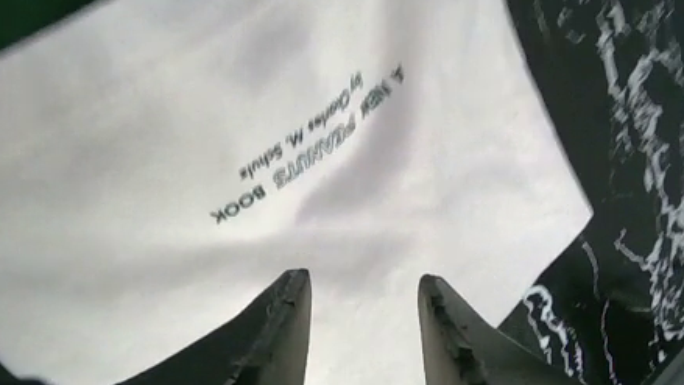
**Question:** How far ahead of the fingertips, in the direction they point, is the white cloth located at (97, 195), in centimetres?
**Answer:** 5.2

**Question:** Tell me the sideways distance I'd have to cover to line up with the white cloth located at (97, 195). Measure in centimetres.
**Answer:** left by 9.0

